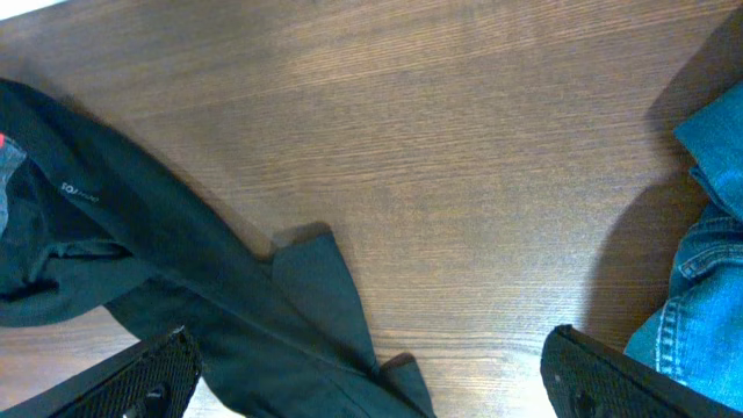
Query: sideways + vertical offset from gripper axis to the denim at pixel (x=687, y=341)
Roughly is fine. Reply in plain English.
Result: Move 214 mm right and 115 mm down.
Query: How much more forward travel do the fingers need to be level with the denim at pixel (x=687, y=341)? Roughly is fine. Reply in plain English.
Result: 121 mm more.
